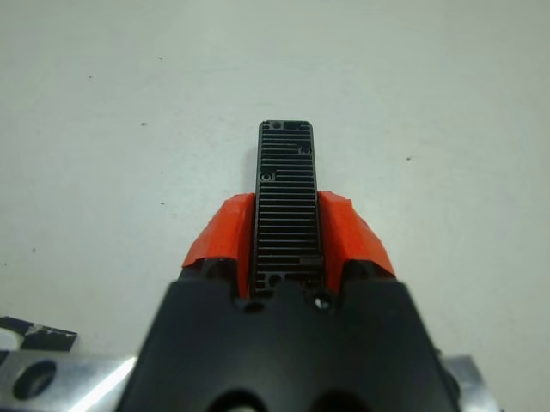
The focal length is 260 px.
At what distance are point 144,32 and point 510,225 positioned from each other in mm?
270

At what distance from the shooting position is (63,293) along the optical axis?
9.9cm

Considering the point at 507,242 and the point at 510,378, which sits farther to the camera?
the point at 507,242

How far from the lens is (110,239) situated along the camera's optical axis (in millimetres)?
111

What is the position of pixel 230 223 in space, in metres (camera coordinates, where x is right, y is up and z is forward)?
(-0.018, 0.000, 0.088)

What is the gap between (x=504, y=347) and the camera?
106 mm

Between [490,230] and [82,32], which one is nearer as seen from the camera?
[490,230]

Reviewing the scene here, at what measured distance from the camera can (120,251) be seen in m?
0.109

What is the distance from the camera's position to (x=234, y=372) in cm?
4.4

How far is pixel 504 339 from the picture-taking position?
107 millimetres

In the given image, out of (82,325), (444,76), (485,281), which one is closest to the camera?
(82,325)

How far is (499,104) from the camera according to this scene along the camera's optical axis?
7.44 inches

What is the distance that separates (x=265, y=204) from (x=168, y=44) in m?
0.157

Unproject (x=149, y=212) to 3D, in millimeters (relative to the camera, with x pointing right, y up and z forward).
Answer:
(-62, 5, 119)

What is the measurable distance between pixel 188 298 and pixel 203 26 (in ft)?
0.734

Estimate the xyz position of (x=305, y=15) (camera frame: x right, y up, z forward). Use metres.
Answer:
(0.019, 0.180, 0.221)

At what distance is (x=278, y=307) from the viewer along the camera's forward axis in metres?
0.055

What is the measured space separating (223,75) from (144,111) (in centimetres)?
5.7

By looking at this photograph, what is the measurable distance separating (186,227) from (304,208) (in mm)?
54

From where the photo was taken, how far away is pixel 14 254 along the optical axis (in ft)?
0.340

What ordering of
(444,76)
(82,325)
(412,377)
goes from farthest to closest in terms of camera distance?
(444,76)
(82,325)
(412,377)

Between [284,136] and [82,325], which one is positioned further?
[284,136]

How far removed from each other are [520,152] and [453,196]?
0.241ft
